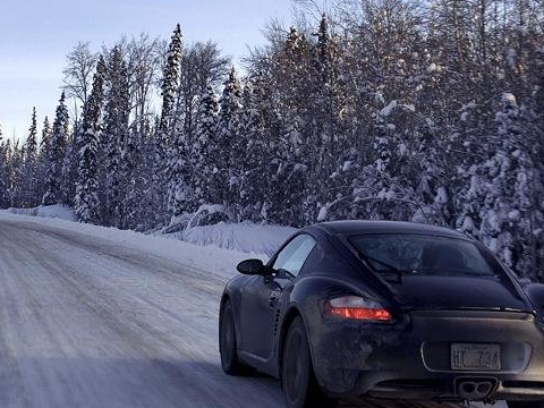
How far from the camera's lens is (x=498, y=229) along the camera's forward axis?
20423 millimetres

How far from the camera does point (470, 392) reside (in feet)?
19.3

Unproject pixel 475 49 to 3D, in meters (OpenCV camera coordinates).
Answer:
(4.81, -3.66, 22.70)

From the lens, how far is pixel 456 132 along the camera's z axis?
76.5ft

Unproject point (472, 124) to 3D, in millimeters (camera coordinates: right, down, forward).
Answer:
(4653, -1858, 22263)

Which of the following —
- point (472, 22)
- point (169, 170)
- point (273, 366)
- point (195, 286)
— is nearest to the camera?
point (273, 366)

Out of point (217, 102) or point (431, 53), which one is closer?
point (431, 53)

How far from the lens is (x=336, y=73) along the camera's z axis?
34689 mm

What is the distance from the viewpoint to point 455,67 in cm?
2305

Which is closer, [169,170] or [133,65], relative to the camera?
[169,170]

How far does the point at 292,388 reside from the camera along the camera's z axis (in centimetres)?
653

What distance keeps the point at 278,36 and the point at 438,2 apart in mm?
14813

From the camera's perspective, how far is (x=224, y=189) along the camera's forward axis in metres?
52.1

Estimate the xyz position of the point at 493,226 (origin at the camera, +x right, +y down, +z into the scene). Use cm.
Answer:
(474, 48, 2043)

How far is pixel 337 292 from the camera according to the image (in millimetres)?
6167

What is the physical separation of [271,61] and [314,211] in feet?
25.7

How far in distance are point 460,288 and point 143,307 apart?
25.6 ft

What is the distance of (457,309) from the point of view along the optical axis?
593 cm

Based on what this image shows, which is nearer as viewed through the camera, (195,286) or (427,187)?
(195,286)

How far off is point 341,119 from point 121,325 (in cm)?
2471

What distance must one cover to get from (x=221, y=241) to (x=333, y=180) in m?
7.57

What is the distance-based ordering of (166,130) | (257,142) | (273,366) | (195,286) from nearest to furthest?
(273,366)
(195,286)
(257,142)
(166,130)

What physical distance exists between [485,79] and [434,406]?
15748mm
